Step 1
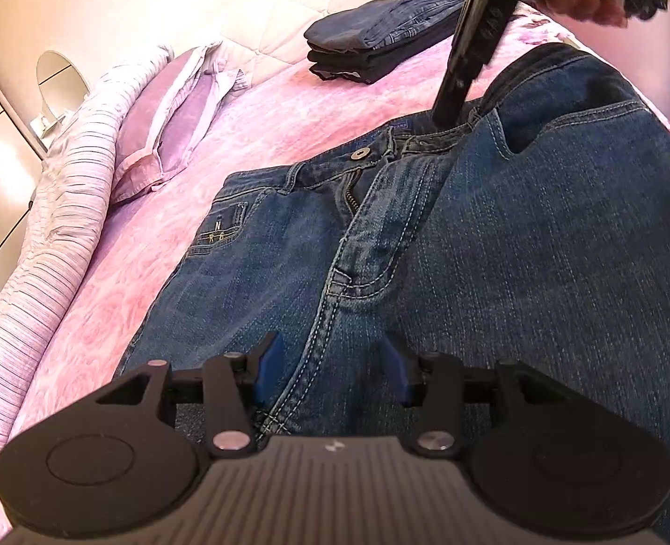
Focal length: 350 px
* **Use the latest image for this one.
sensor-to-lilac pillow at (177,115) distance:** 28.0 inches.
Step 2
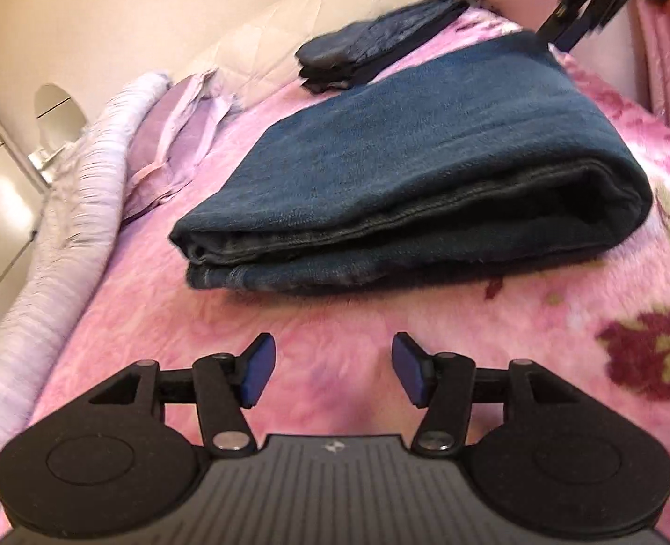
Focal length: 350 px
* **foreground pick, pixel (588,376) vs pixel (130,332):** Pixel (588,376).
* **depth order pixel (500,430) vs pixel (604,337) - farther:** Pixel (604,337).
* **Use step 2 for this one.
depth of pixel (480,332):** 5.2 inches.
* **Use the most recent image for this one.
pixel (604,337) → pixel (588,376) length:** 0.7 inches.
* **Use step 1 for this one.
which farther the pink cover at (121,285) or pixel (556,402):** The pink cover at (121,285).
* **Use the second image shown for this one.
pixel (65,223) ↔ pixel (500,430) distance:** 37.9 inches.
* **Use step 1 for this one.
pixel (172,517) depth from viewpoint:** 1.5 inches.
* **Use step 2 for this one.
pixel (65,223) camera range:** 26.9 inches.
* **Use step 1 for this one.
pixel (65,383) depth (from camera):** 13.8 inches.
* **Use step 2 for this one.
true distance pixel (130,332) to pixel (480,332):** 15.7 inches.
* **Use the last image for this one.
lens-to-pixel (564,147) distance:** 4.1 inches.
